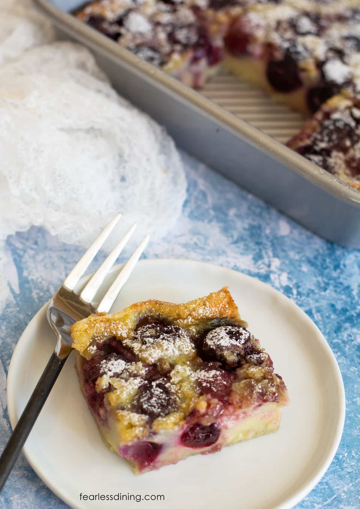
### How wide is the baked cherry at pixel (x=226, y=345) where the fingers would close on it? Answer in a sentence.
In reality, the baked cherry at pixel (x=226, y=345) is 2.1 centimeters wide.

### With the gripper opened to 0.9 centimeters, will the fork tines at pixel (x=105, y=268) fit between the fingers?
No

